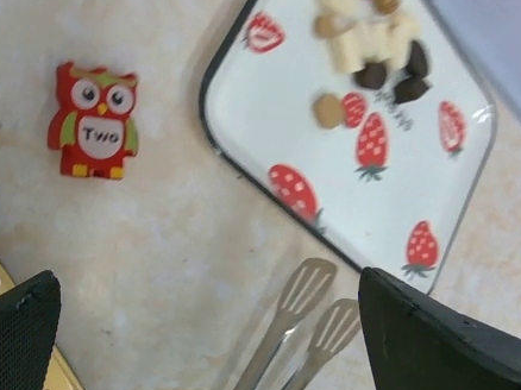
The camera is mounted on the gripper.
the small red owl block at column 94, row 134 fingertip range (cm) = 19.8
